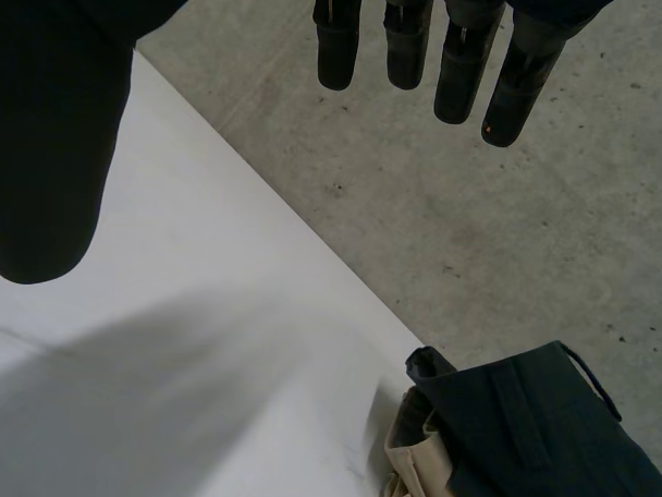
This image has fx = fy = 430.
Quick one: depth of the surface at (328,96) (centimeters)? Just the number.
64
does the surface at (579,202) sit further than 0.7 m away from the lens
no
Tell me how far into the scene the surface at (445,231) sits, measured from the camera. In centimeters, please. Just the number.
63
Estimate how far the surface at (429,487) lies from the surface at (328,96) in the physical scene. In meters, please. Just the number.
0.54
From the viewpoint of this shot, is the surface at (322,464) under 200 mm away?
no
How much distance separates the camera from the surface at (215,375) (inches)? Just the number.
10
